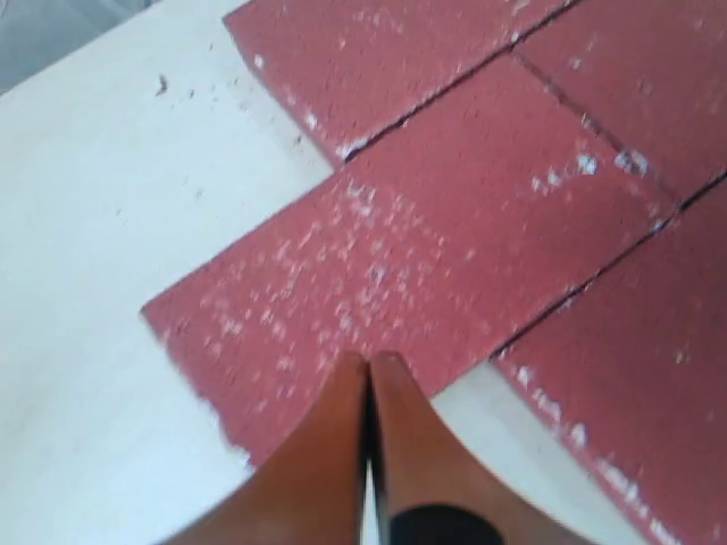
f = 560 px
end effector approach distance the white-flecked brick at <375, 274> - 14.2 cm
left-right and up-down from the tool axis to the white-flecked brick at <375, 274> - 0.5 cm right and 3.3 cm down
